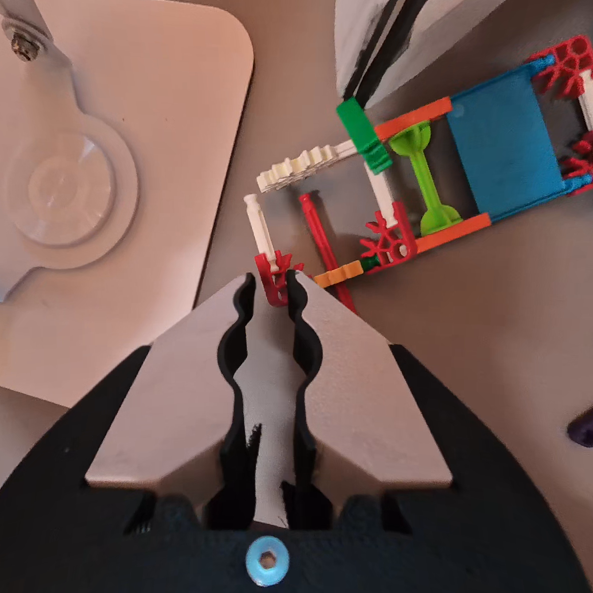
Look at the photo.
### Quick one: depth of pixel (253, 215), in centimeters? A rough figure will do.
About 15 centimeters.

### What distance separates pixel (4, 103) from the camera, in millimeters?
About 196 millimeters.

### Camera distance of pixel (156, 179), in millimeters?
About 190 millimeters.

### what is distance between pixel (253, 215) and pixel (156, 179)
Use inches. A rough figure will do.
About 3 inches.

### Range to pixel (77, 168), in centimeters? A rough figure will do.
About 18 centimeters.

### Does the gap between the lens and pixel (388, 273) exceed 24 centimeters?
No.

